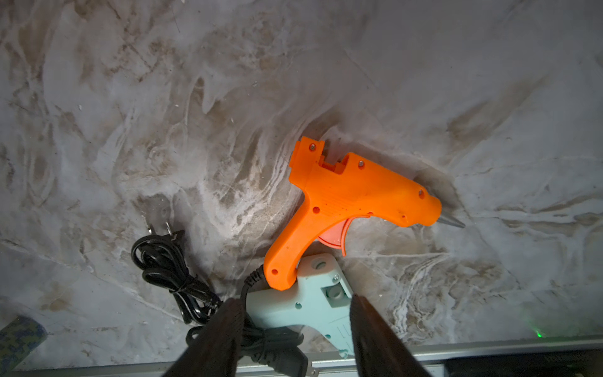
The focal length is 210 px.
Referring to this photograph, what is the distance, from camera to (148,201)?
178 millimetres

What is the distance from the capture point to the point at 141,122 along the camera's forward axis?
6.11 inches

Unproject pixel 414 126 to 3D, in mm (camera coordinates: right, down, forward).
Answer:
(77, -37, 139)

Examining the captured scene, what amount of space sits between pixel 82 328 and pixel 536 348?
0.472m

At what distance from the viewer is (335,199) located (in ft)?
0.452

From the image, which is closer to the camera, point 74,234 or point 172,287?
point 172,287

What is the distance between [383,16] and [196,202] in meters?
0.176

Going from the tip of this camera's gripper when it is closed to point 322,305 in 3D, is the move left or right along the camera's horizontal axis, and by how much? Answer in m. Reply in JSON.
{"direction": "right", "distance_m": 0.019}

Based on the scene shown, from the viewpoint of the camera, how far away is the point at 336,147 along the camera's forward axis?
0.148 m

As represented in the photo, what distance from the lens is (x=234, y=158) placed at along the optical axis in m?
0.158

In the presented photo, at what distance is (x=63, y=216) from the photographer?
0.192 metres

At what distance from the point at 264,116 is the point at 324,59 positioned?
5.1cm

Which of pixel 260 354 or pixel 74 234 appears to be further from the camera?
pixel 74 234

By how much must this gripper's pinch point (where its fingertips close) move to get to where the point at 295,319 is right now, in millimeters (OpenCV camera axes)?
(-2, 50, 78)

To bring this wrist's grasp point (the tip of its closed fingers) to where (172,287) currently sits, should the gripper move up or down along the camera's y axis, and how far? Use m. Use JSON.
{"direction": "down", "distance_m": 0.025}

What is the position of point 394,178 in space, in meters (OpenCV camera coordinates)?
(0.062, -0.005, 0.134)

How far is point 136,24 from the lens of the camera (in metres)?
0.134

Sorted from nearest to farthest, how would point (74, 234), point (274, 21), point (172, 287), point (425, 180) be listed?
point (274, 21) → point (425, 180) → point (172, 287) → point (74, 234)

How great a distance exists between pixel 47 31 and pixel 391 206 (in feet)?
0.823

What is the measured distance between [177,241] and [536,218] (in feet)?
0.888

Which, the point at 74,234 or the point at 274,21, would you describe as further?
the point at 74,234

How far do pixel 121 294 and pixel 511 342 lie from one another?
0.383m

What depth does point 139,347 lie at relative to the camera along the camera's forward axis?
24.9 centimetres

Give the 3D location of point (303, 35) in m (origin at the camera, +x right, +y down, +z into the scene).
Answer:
(0.004, -0.086, 0.127)

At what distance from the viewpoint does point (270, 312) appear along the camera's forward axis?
17.1 centimetres

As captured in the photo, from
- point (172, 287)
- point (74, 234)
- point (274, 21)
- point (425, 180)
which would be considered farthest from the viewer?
point (74, 234)

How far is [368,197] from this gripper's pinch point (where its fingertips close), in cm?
7.5
